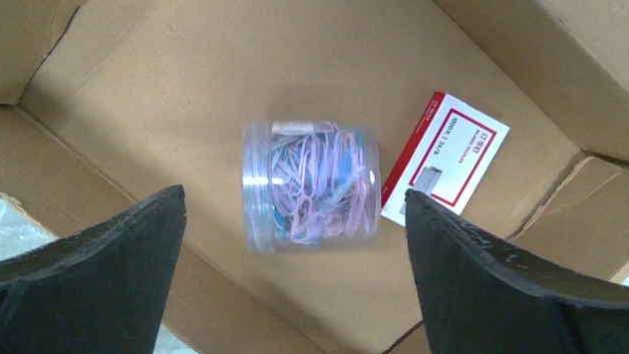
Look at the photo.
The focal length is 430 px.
[request] What's the range from the camera to the red-and-white card at pixel (446, 149)? Reply in plain English.
[reply] 21.0 cm from the camera.
[request] Is the red-and-white card at pixel (446, 149) leftwards compared to the claw?
[reply] no
